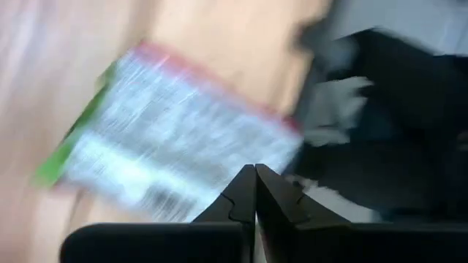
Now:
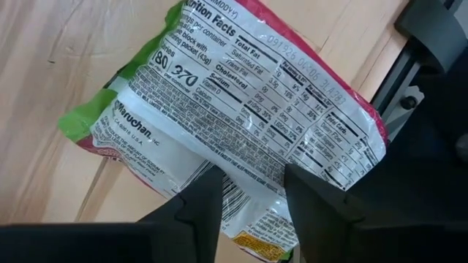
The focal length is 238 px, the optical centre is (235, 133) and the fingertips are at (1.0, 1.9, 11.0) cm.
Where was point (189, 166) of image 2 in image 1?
[147, 179]
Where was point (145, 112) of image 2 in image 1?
[104, 145]
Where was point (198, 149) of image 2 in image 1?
[150, 165]
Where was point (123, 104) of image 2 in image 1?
[86, 143]
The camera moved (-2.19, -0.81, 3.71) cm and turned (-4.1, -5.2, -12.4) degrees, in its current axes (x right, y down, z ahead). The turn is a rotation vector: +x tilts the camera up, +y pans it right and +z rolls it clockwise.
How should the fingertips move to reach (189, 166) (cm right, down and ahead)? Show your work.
Match in image 1: (147, 179)
Lens distortion: small
Without the rotation = (147, 179) rotated by (4.1, 5.2, 12.4) degrees = (166, 144)
Shift in x = 166 - 189 = -23 px
Pixels from centre = 166 - 235 = -69 px
Depth = (focal length * move right - pixels from centre * move ahead) / shift = (238 * (-2.19) - (-69) * 3.71) / (-23) = (-521.22 - (-255.99)) / (-23) = -265.23 / (-23) = 11.5 cm
Right of the camera = (x - centre x) * depth / focal length = (189 - 235) * 11.5 / 238 = -2.2 cm
Down from the camera = (y - centre y) * depth / focal length = (166 - 133) * 11.5 / 238 = 1.6 cm
Offset = (right, down, depth) - fingertips = (-2.2, 1.6, 11.5) - (1.0, 1.9, 11.0) = (-3.2, -0.3, 0.5) cm
Between the fingers? maybe
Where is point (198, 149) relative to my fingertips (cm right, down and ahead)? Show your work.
Match in image 1: (150, 165)
Lens distortion: small
Without the rotation = (150, 165) rotated by (4.1, 5.2, 12.4) degrees = (171, 131)
Shift in x = 171 - 198 = -27 px
Pixels from centre = 171 - 235 = -64 px
Depth = (focal length * move right - pixels from centre * move ahead) / shift = (238 * (-2.19) - (-64) * 3.71) / (-27) = (-521.22 - (-237.44)) / (-27) = -283.78 / (-27) = 10.5 cm
Right of the camera = (x - centre x) * depth / focal length = (198 - 235) * 10.5 / 238 = -1.6 cm
Down from the camera = (y - centre y) * depth / focal length = (149 - 133) * 10.5 / 238 = 0.7 cm
Offset = (right, down, depth) - fingertips = (-1.6, 0.7, 10.5) - (1.0, 1.9, 11.0) = (-2.6, -1.2, -0.5) cm
Between the fingers? maybe
